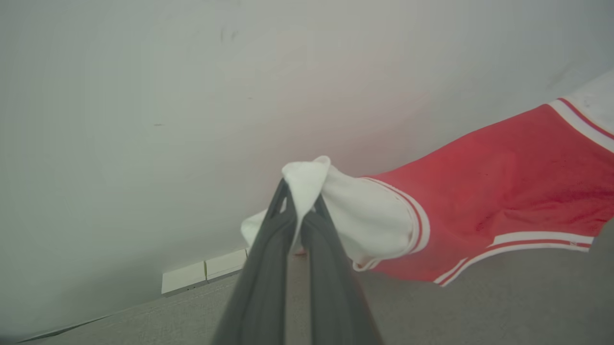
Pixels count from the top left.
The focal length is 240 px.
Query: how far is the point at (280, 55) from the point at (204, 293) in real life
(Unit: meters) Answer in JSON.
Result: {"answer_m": 0.308}
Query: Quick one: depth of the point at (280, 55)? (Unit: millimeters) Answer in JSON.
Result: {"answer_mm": 286}
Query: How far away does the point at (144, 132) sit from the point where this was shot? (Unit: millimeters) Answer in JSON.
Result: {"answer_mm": 308}
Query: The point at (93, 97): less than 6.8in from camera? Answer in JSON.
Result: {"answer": false}
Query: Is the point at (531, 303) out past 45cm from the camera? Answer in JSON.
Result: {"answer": false}
